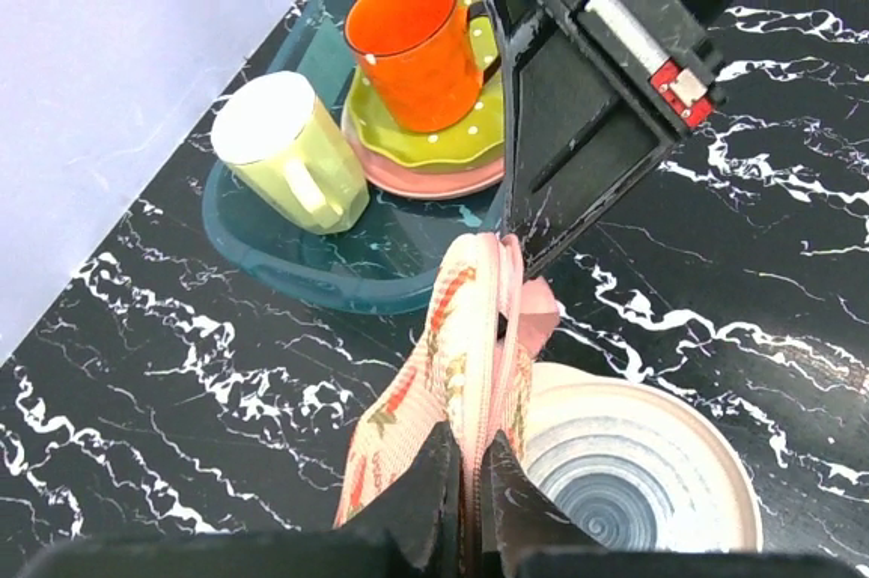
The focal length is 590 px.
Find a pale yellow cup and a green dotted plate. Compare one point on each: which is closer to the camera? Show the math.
Pale yellow cup: pixel (276, 136), depth ~ 40.4 cm
Green dotted plate: pixel (476, 134), depth ~ 48.0 cm
Comparison: 40.4 < 48.0
Closer to the camera: pale yellow cup
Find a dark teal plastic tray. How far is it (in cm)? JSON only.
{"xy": [380, 267], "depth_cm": 48.7}
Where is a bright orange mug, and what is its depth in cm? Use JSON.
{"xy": [410, 44], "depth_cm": 41.7}
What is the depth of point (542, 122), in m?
0.204
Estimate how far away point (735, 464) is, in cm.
34.4
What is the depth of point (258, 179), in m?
0.419
